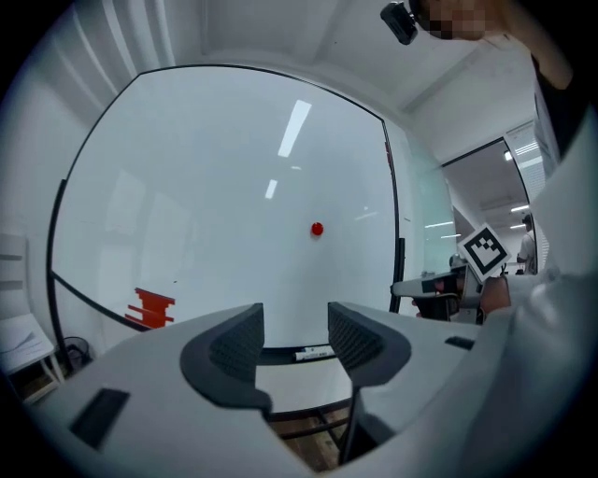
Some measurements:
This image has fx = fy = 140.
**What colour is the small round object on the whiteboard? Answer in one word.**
Red

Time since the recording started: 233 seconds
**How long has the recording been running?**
The recording has been running for 233 seconds.

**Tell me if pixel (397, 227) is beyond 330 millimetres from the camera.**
yes

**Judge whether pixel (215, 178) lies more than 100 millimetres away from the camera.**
yes

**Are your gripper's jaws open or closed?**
My gripper's jaws are open, with a gap between them.

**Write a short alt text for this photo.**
A fisheye view past two dark gripper fingers towards a framed whiteboard with a small red round object on it.

